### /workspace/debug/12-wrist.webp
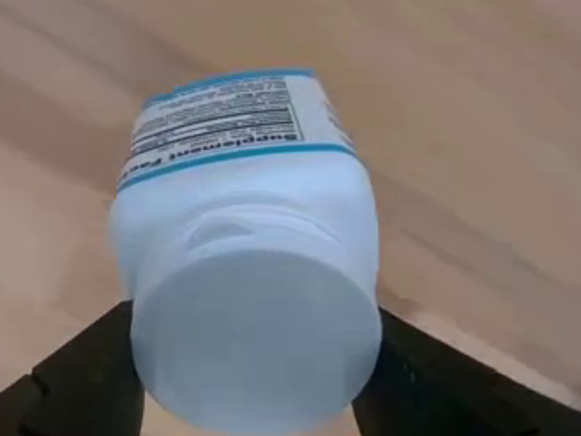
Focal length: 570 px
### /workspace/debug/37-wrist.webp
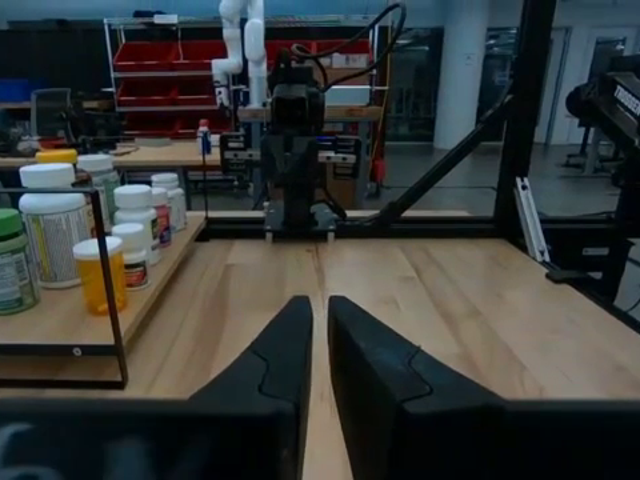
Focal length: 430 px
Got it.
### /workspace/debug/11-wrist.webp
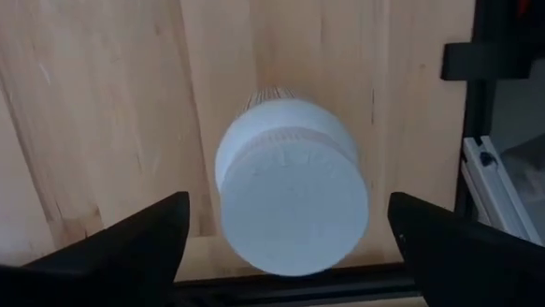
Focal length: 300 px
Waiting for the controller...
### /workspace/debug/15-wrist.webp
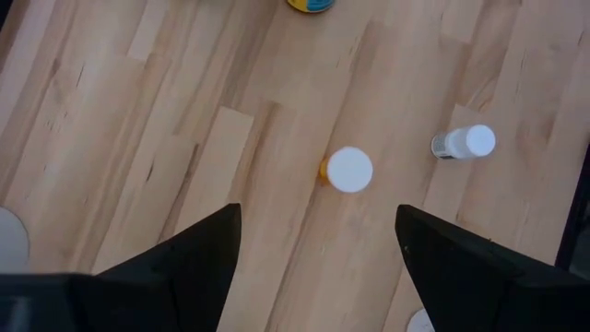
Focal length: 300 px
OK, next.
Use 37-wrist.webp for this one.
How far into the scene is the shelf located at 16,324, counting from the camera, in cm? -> 37.7cm.
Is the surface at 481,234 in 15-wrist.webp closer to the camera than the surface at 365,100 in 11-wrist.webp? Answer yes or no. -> No.
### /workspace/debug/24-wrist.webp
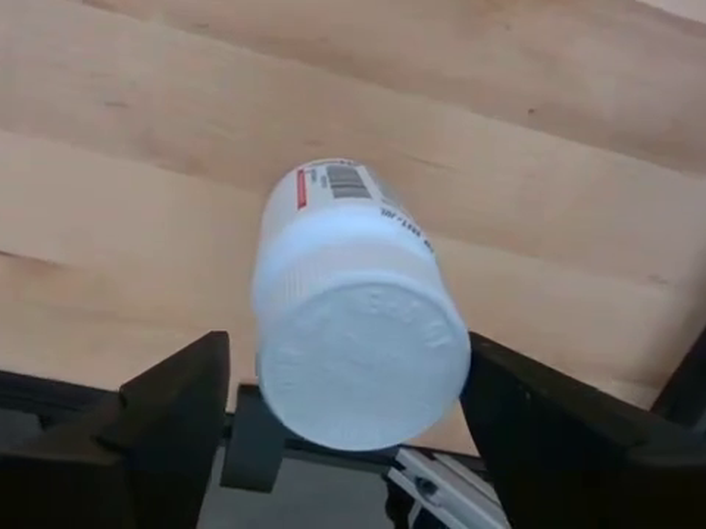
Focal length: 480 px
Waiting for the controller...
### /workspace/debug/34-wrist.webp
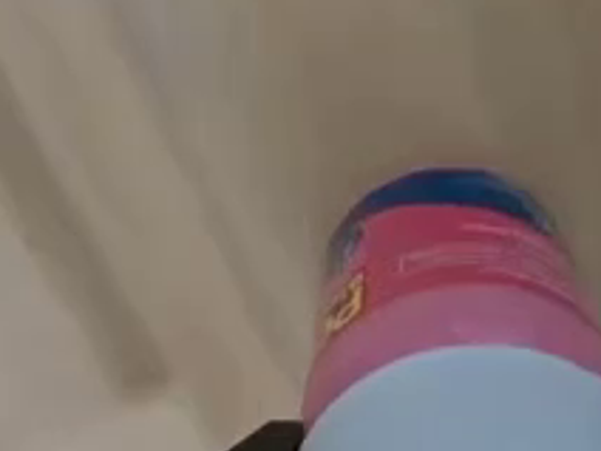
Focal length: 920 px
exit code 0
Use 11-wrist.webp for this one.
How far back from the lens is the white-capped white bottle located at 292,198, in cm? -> 9.9cm.
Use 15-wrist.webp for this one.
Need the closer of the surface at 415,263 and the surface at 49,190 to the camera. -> The surface at 415,263.
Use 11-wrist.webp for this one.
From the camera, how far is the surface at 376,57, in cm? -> 21.5cm.
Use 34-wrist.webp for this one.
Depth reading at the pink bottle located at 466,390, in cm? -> 7.9cm.
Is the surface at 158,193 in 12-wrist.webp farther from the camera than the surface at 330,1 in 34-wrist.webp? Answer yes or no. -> No.
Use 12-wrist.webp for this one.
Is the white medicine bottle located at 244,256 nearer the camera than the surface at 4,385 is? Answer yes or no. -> Yes.
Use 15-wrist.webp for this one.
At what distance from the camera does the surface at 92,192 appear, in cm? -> 33.3cm.
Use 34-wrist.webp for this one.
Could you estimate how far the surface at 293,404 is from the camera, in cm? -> 21.5cm.
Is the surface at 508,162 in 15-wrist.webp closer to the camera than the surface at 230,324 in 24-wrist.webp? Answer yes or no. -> No.
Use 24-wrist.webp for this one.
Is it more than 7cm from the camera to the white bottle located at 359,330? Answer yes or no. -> Yes.
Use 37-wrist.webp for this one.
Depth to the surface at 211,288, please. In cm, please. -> 56.3cm.
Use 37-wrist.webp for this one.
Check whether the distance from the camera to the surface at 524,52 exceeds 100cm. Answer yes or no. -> No.
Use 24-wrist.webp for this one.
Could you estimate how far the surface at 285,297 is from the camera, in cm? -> 9.0cm.
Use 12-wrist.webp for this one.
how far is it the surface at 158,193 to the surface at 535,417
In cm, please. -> 6.5cm.
